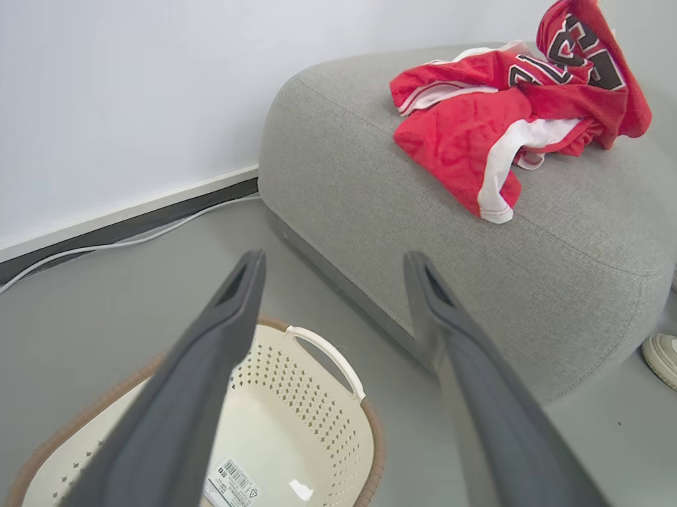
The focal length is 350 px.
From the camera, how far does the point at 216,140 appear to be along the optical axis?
0.576m

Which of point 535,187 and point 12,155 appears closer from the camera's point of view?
point 535,187

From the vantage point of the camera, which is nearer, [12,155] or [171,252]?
[12,155]

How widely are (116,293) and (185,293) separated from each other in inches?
3.77

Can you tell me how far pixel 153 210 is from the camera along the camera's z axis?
0.563m

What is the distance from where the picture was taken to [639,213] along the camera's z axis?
0.335 m

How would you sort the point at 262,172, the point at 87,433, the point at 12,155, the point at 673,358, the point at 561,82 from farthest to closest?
the point at 673,358 → the point at 262,172 → the point at 12,155 → the point at 561,82 → the point at 87,433

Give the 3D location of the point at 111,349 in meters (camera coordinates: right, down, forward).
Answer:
(-0.294, 0.125, 0.430)

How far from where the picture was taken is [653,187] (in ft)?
1.231

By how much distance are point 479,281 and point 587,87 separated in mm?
207

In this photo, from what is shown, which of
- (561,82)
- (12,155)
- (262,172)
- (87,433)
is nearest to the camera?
(87,433)

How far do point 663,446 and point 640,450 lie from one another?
0.045 meters

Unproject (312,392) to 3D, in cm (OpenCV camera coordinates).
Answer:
(-2.9, 15.6, 38.8)

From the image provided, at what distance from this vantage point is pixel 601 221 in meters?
0.317

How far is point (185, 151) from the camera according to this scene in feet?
1.793

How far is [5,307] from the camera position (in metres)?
0.426

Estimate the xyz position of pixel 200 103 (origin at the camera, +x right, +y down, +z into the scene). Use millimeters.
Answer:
(-213, -231, 512)

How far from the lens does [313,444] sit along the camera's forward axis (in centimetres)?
40.9

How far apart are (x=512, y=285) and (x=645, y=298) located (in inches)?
4.19

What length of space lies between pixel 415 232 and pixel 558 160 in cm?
16.5

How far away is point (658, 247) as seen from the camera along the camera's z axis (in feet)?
1.046

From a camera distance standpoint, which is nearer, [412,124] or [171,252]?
[412,124]

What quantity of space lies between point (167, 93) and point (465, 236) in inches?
17.26
